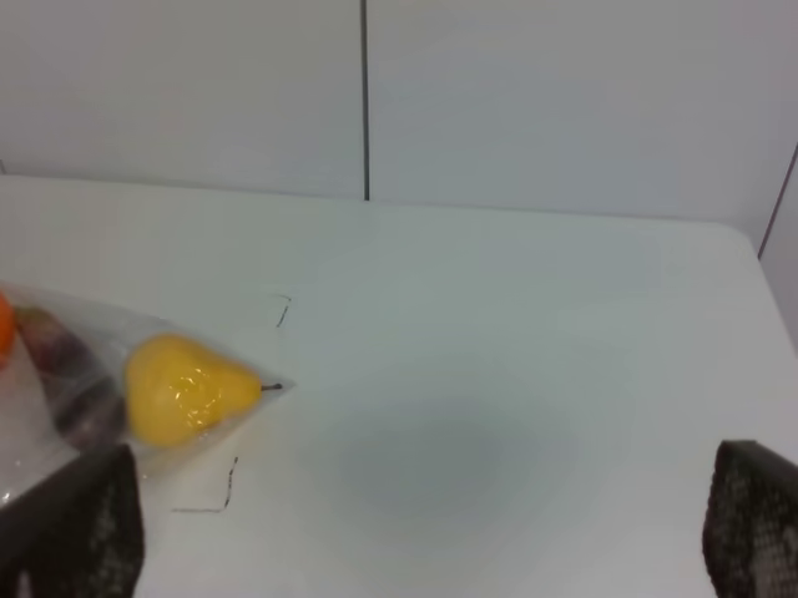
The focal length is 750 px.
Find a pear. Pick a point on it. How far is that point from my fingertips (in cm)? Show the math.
Where the fingertips would meet: pixel (426, 496), depth: about 12.0 cm
Pear: pixel (186, 390), depth: about 51.3 cm
Forward = object depth - fingertip depth = 51.3 - 12.0 = 39.3 cm
Right of the fingertips: about -14.8 cm
Down from the fingertips: about 2.8 cm
Straight-line distance = sqrt(forward^2 + right^2 + down^2) = sqrt(39.3^2 + (-14.8)^2 + 2.8^2) = 42.1 cm
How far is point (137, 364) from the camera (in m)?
0.525
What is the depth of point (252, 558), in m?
0.466
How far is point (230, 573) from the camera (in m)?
0.459
